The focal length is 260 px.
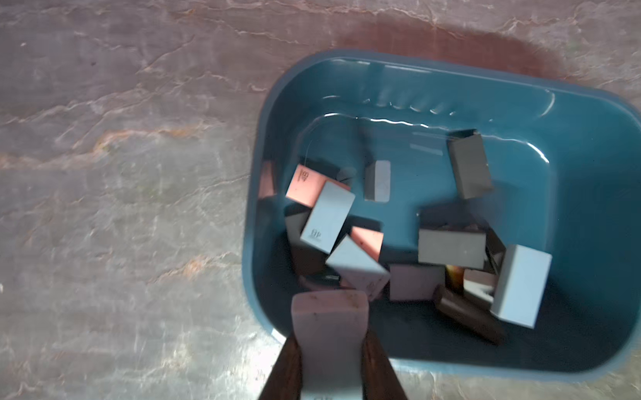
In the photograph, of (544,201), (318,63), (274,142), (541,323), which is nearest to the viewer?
(318,63)

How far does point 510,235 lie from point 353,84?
6.85 inches

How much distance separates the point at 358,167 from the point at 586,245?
0.575 ft

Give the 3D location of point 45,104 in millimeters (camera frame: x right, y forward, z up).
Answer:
(-211, 208, 69)

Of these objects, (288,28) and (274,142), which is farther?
(288,28)

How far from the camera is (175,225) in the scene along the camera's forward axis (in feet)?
0.69

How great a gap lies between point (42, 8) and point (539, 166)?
0.41m

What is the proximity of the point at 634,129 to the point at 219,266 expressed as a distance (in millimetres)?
293

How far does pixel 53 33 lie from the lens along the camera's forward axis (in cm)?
20.7

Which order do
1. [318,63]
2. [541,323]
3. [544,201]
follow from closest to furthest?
1. [318,63]
2. [541,323]
3. [544,201]

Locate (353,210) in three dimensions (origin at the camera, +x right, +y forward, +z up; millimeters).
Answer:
(27, 210, -7)

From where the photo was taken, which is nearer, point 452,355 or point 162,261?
point 452,355

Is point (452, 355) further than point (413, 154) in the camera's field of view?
No

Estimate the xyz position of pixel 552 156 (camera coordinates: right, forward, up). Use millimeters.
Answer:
(187, 202, 33)

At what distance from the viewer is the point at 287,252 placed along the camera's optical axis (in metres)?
0.20

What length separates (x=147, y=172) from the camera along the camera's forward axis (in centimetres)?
21.0

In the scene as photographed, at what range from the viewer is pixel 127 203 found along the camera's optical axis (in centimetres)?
21.0

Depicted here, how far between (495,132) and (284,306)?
20.4 centimetres

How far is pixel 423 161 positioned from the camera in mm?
209

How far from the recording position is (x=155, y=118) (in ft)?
0.69

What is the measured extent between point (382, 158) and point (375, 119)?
0.03 meters

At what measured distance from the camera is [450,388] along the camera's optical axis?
21.7cm

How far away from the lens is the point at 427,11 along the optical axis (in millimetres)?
210
